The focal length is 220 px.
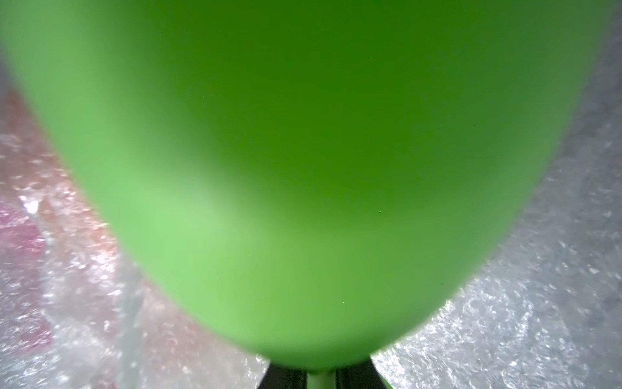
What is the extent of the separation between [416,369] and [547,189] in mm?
124

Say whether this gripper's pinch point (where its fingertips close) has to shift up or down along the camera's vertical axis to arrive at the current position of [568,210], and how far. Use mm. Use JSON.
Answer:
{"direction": "up", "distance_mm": 42}

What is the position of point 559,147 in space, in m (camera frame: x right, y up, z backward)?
(0.124, 0.021, -0.109)

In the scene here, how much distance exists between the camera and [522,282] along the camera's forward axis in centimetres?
11.8

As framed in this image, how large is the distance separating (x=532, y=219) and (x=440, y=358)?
0.09 metres

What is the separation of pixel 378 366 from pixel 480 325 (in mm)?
69

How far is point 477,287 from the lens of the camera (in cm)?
12.5

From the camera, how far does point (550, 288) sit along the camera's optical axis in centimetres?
11.5

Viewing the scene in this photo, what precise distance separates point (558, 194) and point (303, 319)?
0.460 ft

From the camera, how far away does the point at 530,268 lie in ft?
0.38

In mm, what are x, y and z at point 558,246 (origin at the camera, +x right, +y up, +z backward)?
(126, -26, -112)

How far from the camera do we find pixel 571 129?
0.11 m

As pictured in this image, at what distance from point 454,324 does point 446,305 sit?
1.2 cm

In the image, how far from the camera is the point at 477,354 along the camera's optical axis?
0.421ft

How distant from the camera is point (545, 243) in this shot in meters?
0.11

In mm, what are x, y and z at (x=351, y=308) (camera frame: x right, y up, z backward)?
(12, -33, -67)

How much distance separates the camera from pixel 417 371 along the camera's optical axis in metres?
0.14

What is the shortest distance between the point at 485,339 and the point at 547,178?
89mm

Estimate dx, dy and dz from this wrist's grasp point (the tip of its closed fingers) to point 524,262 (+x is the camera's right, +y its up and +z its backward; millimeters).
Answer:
(112, 16, -22)

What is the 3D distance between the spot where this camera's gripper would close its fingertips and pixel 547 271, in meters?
0.12

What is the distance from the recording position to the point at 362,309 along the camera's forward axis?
69mm
